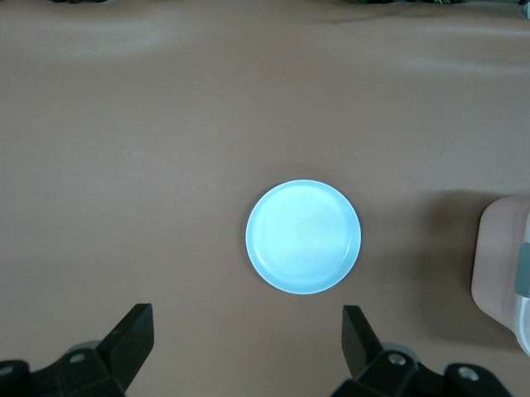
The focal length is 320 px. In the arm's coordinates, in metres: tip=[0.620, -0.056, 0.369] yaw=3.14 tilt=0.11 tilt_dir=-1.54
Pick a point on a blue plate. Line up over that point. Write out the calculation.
Blue plate: pixel (303, 236)
Where the gripper would land: (262, 243)
Offset right in the picture ≈ 0.067 m
Offset up in the picture ≈ 0.009 m
Picture right, in the arm's axes = (cos(yaw), sin(yaw)) = (cos(3.14), sin(3.14)) = (-1.000, 0.002)
Picture up, in the arm's axes = (-sin(yaw), cos(yaw)) = (-0.002, -1.000)
Move = offset right * picture right + offset up * picture up = 0.067 * (-1.000, 0.002) + 0.009 * (-0.002, -1.000) = (-0.067, -0.009) m
Goal = tip + move = (0.620, -0.056) + (-0.067, -0.009) = (0.553, -0.065) m
Distance to move = sqrt((-0.067)^2 + (-0.009)^2) = 0.068 m
Already lined up (within 0.02 m)? 0.068 >= 0.02, so no
